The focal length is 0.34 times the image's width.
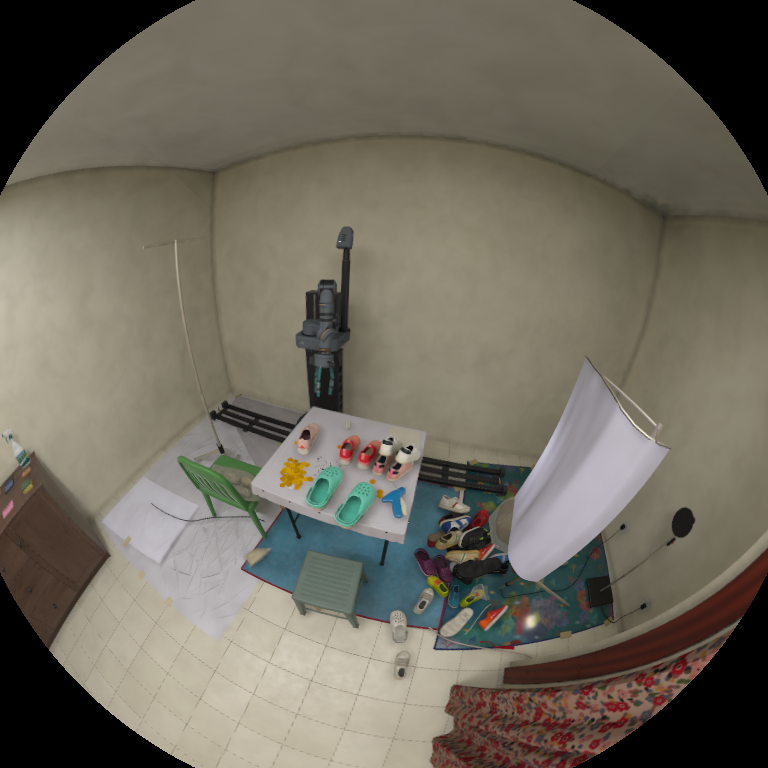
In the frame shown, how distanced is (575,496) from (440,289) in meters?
1.517

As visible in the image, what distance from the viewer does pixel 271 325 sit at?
86.29 inches

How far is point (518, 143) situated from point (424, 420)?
2.325m

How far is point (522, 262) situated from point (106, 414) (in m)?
3.310

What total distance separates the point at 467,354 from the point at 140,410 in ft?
9.180

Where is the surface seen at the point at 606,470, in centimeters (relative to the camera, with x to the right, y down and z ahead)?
(64.9, 25.2, 52.4)

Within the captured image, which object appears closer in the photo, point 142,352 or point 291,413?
point 142,352

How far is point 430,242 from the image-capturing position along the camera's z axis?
156.6 centimetres

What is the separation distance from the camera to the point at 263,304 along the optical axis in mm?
2107

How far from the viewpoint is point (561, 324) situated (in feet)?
5.145

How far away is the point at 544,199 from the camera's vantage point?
1190mm

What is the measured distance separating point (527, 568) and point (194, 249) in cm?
329.6

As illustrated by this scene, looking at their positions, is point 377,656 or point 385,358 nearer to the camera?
point 377,656

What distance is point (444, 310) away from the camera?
1774 millimetres

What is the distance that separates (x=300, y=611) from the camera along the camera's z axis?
0.901 meters

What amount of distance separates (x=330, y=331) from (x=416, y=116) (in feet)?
4.659

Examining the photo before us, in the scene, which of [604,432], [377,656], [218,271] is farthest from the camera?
[218,271]

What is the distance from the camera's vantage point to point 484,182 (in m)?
1.259

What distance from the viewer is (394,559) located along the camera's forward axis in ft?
4.348

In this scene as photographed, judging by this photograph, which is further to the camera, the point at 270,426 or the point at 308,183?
the point at 270,426

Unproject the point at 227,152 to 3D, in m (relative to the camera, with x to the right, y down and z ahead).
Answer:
(-1.249, -1.848, 1.183)

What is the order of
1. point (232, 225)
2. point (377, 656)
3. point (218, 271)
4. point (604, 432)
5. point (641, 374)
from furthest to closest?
1. point (218, 271)
2. point (232, 225)
3. point (641, 374)
4. point (377, 656)
5. point (604, 432)

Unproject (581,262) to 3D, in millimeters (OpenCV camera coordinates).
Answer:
(1404, -864, 1311)
